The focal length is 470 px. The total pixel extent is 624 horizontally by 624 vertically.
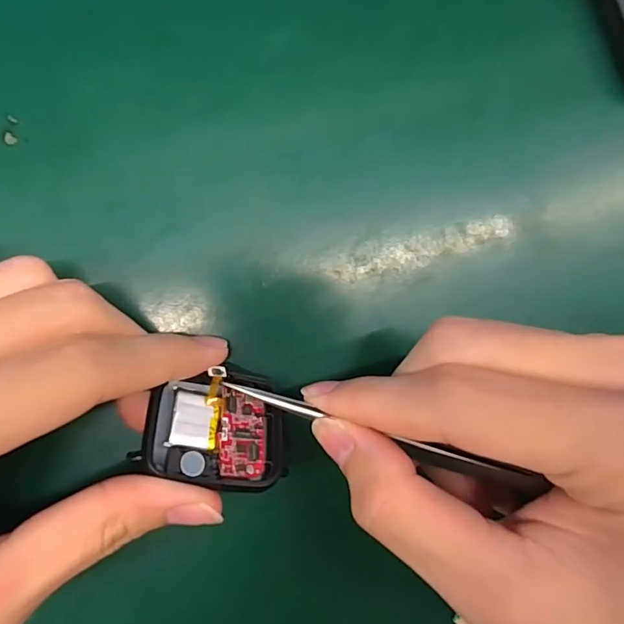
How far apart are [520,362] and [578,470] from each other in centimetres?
2.9

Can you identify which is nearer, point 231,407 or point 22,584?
point 22,584

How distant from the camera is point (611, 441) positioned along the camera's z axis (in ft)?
0.34

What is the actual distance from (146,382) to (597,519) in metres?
0.12

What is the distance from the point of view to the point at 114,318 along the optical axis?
137 millimetres

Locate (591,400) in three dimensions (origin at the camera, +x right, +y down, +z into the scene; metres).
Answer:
(0.064, 0.020, 0.111)

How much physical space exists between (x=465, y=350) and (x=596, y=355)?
3.2 centimetres

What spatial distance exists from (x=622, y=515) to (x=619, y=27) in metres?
0.18

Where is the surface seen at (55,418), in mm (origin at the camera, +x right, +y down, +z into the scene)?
(-61, 25, 109)

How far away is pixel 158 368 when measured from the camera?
13.2 cm

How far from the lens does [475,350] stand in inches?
5.11

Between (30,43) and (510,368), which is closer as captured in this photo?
(510,368)

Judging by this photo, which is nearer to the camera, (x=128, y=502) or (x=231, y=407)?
(x=128, y=502)

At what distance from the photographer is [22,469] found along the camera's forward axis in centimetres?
13.8

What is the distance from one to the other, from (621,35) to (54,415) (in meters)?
0.24

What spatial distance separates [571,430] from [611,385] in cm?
2.2

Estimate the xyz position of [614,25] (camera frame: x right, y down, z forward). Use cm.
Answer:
(11.8, -11.2, 18.7)

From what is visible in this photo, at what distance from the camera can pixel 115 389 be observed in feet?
0.40

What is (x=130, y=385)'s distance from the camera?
12.4 cm

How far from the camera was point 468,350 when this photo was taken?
130 millimetres

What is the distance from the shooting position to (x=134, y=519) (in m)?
0.13
